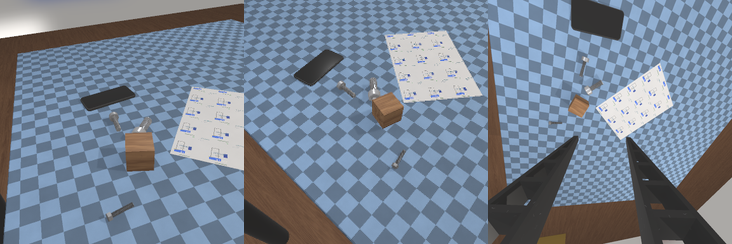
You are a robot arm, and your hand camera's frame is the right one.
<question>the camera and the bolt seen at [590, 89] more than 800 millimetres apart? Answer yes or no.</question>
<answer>no</answer>
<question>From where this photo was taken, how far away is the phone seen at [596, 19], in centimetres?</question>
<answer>Estimated at 32 centimetres.</answer>
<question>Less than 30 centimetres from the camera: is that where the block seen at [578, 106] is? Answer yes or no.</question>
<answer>no</answer>
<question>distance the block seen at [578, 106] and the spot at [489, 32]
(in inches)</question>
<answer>About 11 inches.</answer>
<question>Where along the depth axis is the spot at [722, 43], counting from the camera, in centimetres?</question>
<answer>It's roughly 44 centimetres from the lens.</answer>
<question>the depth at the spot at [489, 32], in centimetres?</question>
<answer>About 29 centimetres from the camera.</answer>
